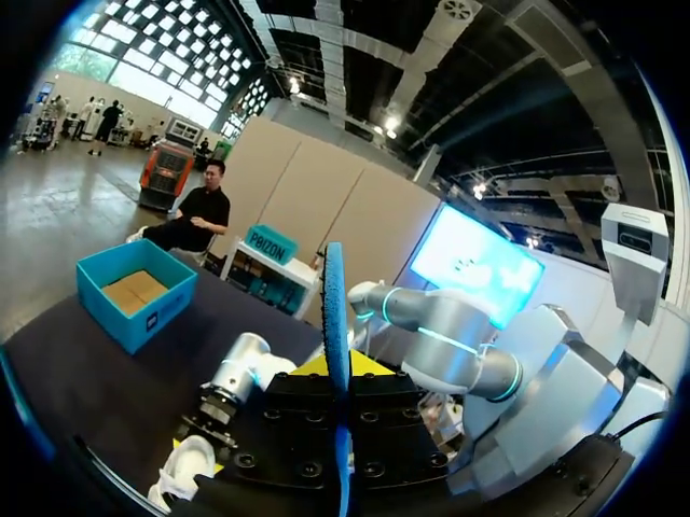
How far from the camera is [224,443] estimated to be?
0.31 meters

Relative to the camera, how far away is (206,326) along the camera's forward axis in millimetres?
685

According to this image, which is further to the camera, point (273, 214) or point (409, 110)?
point (409, 110)

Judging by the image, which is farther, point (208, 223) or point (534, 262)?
point (208, 223)

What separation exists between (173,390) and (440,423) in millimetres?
2284

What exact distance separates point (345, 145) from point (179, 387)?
6828 millimetres

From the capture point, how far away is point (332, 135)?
6013 millimetres

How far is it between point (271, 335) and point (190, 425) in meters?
0.57

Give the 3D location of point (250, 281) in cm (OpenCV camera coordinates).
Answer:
(-78.5, 15.0, 181.9)

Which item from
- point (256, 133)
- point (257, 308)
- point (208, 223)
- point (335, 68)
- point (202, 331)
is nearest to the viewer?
point (202, 331)

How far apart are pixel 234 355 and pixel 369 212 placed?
1862mm

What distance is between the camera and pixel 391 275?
7.089 ft

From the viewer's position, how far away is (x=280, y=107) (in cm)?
582.6

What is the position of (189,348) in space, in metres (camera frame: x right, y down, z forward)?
(-0.475, 0.261, 0.550)

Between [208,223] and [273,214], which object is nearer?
[208,223]

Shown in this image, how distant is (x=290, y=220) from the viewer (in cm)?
223.7

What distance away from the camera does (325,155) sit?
6.933 ft

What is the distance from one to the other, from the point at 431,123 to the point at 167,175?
579.0cm

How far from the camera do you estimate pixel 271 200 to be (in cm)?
223.6

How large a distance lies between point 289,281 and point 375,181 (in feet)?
4.02

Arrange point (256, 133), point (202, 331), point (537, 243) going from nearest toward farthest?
point (202, 331) → point (256, 133) → point (537, 243)

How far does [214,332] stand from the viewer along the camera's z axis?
0.69 m

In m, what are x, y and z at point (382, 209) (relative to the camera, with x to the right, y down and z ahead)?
(0.367, -0.515, 2.093)
